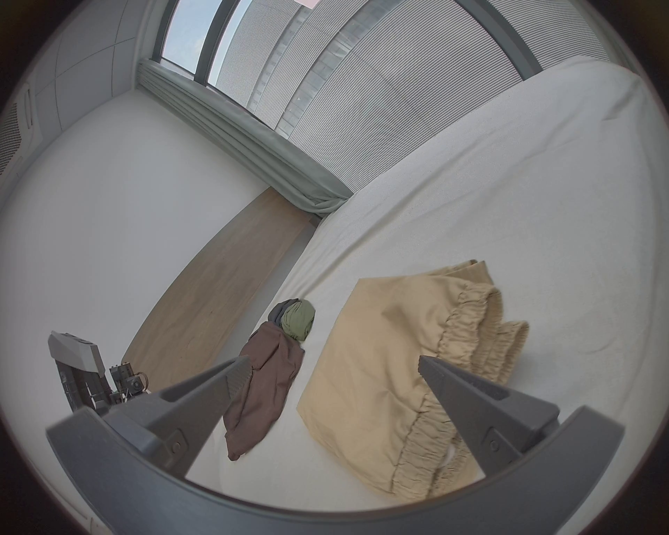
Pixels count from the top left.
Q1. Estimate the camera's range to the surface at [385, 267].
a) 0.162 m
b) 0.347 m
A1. b) 0.347 m

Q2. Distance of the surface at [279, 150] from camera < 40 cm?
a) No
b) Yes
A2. a) No

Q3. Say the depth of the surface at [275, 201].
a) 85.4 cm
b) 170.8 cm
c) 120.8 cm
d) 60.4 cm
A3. c) 120.8 cm

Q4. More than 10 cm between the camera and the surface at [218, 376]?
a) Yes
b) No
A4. b) No

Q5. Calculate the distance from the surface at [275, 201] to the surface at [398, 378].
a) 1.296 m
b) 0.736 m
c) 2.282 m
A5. a) 1.296 m

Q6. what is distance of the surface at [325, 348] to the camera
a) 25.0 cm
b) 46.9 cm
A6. a) 25.0 cm

